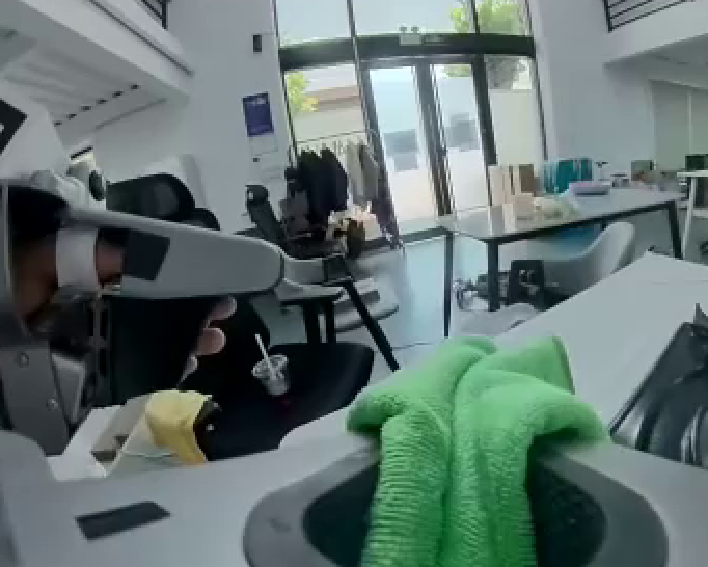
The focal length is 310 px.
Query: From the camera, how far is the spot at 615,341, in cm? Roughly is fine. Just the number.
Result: 28
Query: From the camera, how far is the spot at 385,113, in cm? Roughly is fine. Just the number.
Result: 371
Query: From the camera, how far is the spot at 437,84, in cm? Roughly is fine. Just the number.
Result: 357
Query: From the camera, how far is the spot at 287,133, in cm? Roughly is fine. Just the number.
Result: 346
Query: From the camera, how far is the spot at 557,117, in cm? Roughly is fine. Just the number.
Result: 335
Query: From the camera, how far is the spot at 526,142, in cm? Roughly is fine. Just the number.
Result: 375
